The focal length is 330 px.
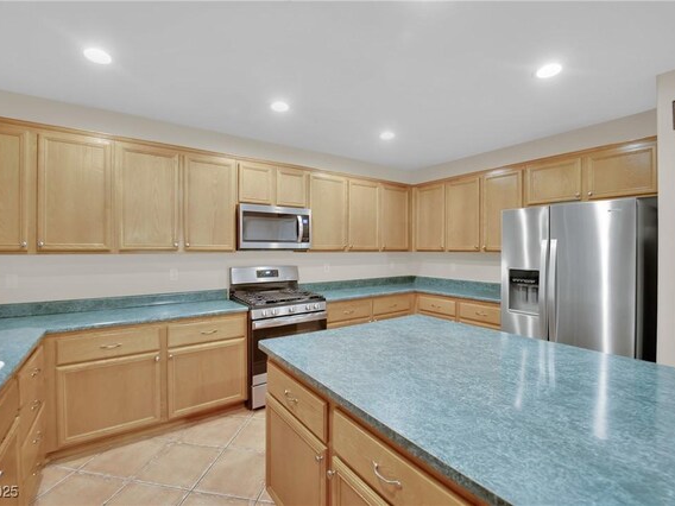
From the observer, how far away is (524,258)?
3.03 m

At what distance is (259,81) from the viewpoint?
2246 mm

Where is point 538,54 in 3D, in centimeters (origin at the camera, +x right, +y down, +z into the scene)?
(116, -115, 194)

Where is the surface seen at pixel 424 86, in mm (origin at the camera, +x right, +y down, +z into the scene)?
(607, -1168, 2327)

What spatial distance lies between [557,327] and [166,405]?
319 centimetres

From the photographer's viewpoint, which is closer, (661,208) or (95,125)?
(661,208)

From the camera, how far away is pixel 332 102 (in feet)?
8.48

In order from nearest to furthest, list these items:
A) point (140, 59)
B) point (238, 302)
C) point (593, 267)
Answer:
point (140, 59), point (593, 267), point (238, 302)

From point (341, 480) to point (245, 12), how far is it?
6.79 feet

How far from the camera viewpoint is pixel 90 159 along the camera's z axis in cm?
254

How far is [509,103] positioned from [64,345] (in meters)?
3.66

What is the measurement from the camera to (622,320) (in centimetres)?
243

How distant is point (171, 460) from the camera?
2.27 metres

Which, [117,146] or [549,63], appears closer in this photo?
[549,63]

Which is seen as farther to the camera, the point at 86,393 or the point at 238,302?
the point at 238,302

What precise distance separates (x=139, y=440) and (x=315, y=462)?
1.93m

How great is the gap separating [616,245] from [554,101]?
1.18 meters

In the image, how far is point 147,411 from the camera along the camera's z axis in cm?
248

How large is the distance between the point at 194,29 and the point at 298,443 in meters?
2.10

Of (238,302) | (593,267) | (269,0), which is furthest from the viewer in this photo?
(238,302)

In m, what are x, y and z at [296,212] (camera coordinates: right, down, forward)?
(-0.44, -0.44, 3.52)

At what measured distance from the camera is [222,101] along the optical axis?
2548 mm

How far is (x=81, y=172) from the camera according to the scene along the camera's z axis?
2503 millimetres
